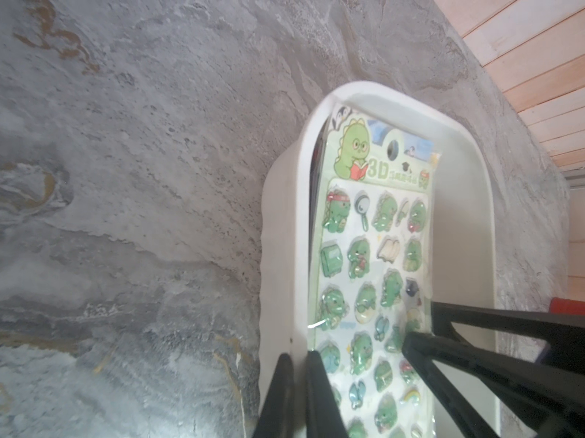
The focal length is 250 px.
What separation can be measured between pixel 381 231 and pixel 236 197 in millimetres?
84

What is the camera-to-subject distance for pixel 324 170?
0.372 ft

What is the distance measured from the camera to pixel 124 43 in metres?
0.121

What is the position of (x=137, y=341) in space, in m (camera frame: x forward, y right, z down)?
(0.118, -0.073, 0.054)

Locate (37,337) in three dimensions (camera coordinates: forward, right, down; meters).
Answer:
(0.101, -0.102, 0.045)

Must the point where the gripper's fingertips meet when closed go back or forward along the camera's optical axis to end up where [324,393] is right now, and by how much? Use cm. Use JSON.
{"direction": "back", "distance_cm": 2.6}

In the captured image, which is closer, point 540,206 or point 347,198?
point 347,198

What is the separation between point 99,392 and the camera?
0.110 m

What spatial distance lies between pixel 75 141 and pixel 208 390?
0.129m

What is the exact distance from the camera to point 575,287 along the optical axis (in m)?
0.493

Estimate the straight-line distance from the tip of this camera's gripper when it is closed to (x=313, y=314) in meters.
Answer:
0.020

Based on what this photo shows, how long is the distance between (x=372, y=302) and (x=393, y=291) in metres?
0.017

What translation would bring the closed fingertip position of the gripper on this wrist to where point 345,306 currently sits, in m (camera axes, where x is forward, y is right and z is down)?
(0.025, 0.023, -0.011)

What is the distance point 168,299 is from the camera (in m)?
0.125

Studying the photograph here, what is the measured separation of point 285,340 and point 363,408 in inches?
2.86

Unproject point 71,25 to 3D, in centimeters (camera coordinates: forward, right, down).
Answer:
(11.2, -9.6, -7.9)

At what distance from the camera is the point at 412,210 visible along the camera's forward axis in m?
0.142

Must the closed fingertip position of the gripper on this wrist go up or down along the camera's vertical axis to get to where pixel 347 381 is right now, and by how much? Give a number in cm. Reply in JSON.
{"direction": "down", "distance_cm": 2.4}

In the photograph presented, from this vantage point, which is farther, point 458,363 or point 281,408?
point 458,363

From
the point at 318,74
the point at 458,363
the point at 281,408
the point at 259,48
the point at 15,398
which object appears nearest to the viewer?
the point at 281,408

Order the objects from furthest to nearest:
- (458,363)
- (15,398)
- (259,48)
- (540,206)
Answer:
(540,206), (259,48), (458,363), (15,398)

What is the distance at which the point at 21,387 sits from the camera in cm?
9.8

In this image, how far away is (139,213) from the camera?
12.1cm

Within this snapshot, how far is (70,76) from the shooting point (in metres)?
0.111

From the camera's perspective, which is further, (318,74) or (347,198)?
(318,74)

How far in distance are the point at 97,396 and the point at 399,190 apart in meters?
0.172

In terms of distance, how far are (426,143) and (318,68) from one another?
0.092 meters
